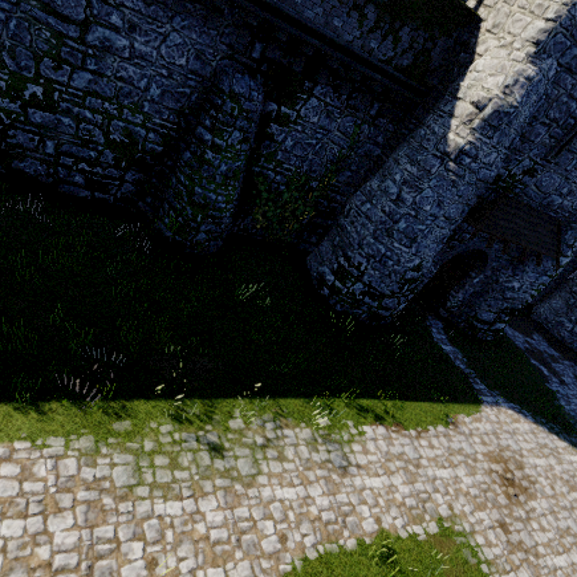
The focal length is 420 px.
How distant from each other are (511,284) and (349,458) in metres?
13.5

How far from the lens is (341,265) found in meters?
17.0

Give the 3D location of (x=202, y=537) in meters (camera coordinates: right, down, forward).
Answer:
(-1.69, 4.80, 7.96)

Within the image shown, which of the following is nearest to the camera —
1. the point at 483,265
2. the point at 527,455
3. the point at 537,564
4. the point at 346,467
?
the point at 346,467

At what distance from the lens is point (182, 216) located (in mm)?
14126

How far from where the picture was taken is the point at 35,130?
1232 cm

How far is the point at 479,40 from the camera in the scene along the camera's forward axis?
14.4 metres

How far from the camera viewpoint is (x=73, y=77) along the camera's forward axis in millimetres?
11763

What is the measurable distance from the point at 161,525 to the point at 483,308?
60.4 feet

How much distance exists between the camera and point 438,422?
14.5 metres

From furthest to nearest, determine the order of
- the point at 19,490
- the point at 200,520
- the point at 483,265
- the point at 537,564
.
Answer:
the point at 483,265 > the point at 537,564 > the point at 200,520 > the point at 19,490

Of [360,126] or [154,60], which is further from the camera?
[360,126]

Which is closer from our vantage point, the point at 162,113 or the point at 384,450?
the point at 384,450

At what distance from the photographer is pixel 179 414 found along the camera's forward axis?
31.9ft

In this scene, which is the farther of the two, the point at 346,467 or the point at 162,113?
the point at 162,113

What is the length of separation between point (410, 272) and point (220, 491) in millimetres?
10802

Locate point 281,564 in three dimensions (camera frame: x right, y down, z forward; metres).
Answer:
(-0.17, 5.50, 8.34)

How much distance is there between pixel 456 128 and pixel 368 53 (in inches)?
145

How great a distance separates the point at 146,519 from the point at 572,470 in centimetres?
1613

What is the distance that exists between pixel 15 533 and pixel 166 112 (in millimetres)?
11779

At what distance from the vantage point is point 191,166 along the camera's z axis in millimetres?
13667

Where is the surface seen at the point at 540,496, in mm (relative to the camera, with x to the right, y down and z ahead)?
(8083, 6768, 14292)

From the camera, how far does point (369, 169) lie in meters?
17.7
